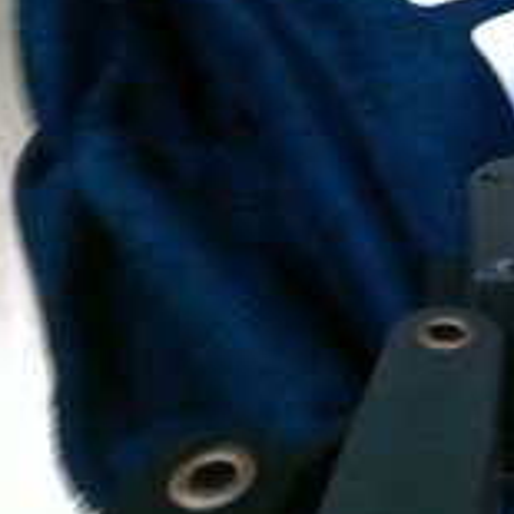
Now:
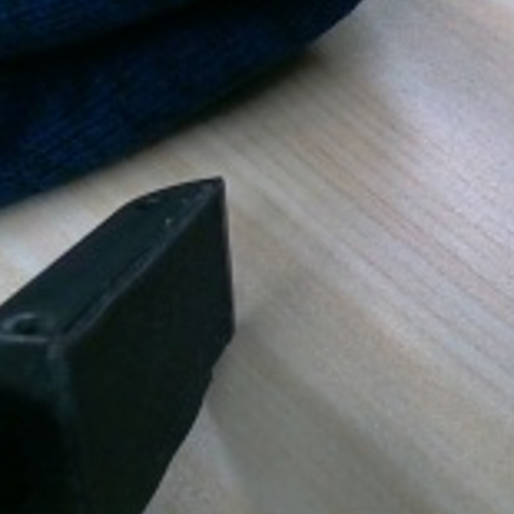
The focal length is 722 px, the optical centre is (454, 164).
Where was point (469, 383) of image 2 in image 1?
out of view
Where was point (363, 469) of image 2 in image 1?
out of view
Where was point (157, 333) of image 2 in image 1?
on the gripper
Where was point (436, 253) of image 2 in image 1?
out of view
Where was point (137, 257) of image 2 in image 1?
on the gripper
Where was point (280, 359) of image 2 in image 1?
out of view
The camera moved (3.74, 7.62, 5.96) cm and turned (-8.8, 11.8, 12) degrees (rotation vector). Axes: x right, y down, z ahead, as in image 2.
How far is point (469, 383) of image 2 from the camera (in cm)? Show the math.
Match in image 1: out of view, so can't triangulate
Depth ≈ 10.1 cm
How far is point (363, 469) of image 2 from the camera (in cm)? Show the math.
Match in image 1: out of view, so can't triangulate
Depth ≈ 9.6 cm
